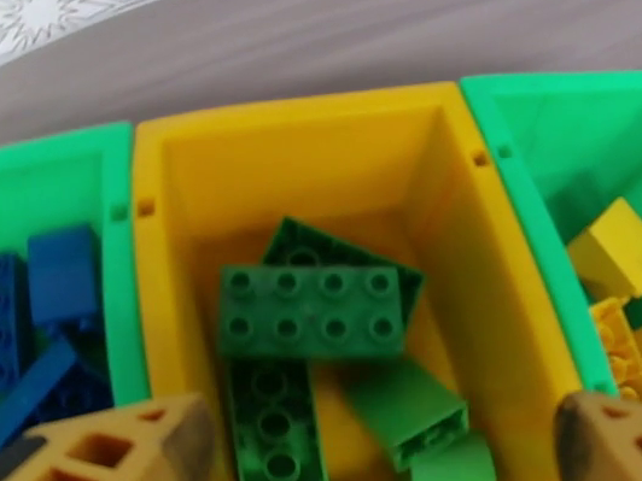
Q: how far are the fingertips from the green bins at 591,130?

About 18.9cm

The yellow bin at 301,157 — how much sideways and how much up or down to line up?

Left: 2.8cm; up: 0.6cm

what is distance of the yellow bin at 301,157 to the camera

About 18.7cm

